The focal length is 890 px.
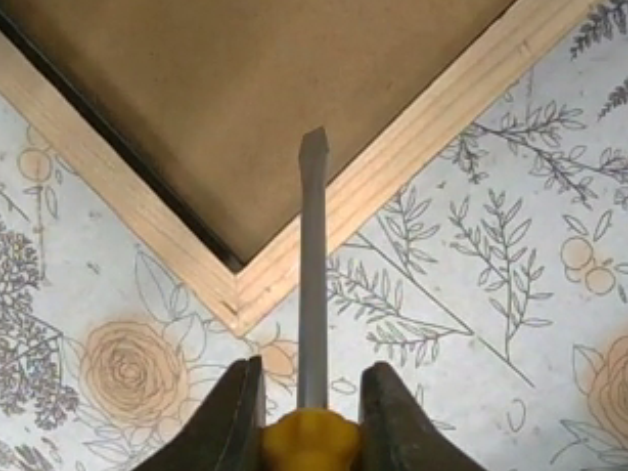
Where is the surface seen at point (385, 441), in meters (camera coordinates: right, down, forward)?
(0.008, 0.024, 0.101)

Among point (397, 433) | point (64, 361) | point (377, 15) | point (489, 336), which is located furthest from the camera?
point (64, 361)

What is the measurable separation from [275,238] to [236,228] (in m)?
0.013

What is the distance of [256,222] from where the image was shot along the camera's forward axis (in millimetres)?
267

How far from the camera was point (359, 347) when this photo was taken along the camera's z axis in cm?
28.0

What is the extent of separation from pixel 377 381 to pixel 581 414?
0.160 meters

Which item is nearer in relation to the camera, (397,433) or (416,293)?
(397,433)

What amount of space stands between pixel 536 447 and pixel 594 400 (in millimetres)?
24

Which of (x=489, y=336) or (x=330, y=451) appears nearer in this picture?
(x=330, y=451)

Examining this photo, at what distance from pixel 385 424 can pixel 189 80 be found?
175 millimetres

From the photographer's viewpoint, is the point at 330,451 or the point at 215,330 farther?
the point at 215,330

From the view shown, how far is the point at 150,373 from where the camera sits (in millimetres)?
303

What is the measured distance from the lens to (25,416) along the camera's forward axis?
0.322 m

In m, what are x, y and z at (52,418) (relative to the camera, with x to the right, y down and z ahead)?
(-0.095, 0.067, 0.320)

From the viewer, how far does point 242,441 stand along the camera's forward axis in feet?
0.337

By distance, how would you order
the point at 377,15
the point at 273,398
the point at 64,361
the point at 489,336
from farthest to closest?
the point at 64,361 → the point at 273,398 → the point at 489,336 → the point at 377,15

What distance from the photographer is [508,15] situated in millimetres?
228

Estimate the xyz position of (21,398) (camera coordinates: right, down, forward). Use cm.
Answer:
(-10.7, 5.9, 32.1)

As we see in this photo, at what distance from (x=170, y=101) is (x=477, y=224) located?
0.321 feet

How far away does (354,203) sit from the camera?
0.823 feet

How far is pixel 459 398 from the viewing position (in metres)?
0.275

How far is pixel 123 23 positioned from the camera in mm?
263
